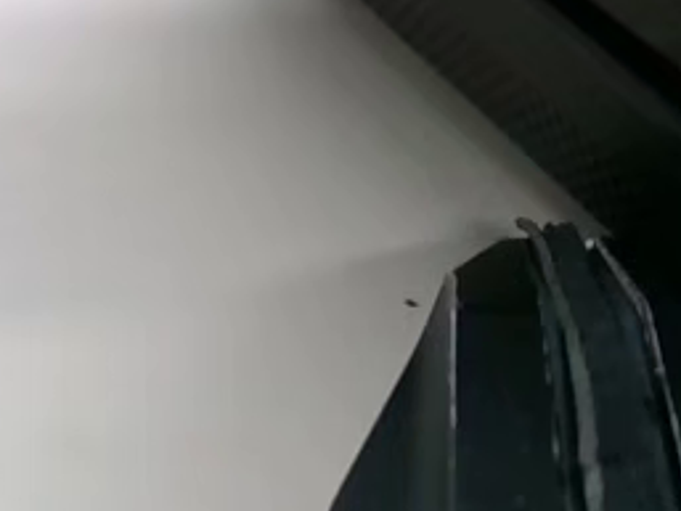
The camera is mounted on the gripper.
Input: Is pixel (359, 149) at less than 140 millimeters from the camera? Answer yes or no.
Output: Yes.
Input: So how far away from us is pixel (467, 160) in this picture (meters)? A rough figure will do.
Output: Pixel (467, 160) sits about 0.11 meters away.
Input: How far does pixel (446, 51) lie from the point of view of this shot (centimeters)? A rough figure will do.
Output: That's 10 centimeters.
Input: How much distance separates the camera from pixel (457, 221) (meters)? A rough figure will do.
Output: Roughly 0.10 meters.
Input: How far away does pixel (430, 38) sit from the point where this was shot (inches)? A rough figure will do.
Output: Roughly 4 inches from the viewpoint.
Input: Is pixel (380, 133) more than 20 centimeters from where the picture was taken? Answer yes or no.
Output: No.
